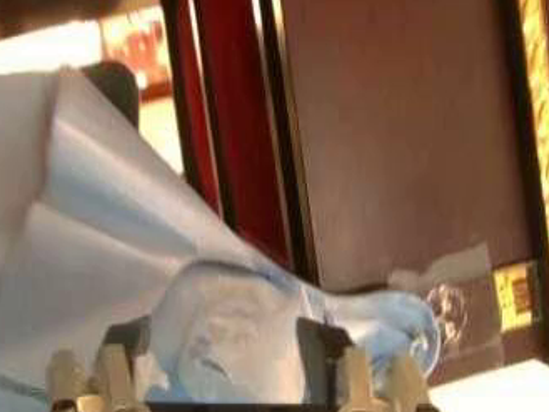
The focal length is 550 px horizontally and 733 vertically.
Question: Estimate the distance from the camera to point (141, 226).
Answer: approx. 25.0 centimeters

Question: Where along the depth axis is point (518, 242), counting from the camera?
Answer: approx. 32.3 centimeters

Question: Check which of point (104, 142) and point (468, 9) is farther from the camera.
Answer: point (468, 9)

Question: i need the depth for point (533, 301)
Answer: approx. 32.5 centimeters

